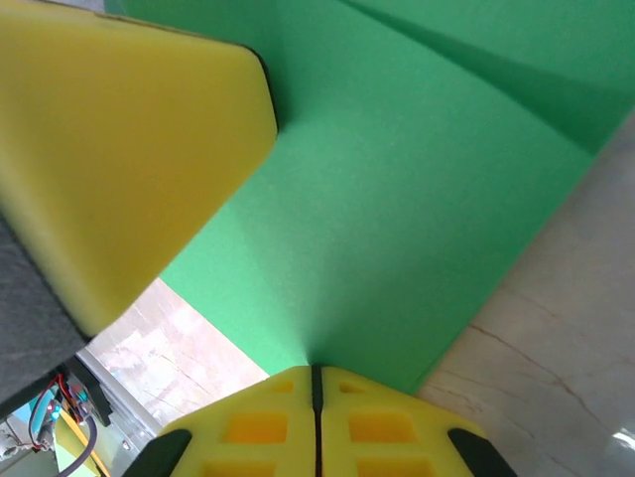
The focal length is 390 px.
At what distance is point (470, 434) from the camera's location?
0.199 ft

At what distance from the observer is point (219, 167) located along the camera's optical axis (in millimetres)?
53

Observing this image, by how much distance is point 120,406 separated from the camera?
1.034 feet

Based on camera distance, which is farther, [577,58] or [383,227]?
[383,227]

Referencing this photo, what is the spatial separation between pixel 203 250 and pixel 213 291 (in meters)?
0.013

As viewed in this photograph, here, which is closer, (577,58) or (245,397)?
(577,58)

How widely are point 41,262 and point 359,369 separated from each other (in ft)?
0.202

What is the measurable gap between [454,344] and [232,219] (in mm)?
52

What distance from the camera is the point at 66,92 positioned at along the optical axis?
3.5cm

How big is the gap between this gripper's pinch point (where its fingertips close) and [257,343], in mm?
22

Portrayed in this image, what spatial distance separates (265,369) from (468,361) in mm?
63

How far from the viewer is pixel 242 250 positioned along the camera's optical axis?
9.0 centimetres

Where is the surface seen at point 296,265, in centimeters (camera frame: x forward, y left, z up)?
(7.9, 0.3, -0.5)

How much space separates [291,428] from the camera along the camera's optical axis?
64 mm

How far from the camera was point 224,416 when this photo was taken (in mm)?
67

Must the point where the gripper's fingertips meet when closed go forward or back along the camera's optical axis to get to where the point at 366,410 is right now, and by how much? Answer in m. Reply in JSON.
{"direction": "back", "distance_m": 0.023}

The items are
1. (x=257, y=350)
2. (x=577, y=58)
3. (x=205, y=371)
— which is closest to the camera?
(x=577, y=58)

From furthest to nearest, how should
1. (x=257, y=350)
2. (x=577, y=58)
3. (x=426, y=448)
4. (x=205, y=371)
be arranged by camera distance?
(x=205, y=371) > (x=257, y=350) > (x=426, y=448) > (x=577, y=58)

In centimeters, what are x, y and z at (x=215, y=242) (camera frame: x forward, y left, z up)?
(9.7, 2.4, -0.1)

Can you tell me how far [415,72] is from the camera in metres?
0.047

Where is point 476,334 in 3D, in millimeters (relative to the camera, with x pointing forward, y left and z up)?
(60, -25, -15)

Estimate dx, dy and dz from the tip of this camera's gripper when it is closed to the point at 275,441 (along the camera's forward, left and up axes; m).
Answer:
(-0.022, 0.008, -0.002)

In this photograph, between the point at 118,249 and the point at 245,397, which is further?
the point at 245,397

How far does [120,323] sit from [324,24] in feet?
0.615

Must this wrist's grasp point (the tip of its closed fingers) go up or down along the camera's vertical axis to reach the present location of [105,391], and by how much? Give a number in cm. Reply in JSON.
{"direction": "down", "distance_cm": 9.5}

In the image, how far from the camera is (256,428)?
71 millimetres

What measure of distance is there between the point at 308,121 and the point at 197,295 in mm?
75
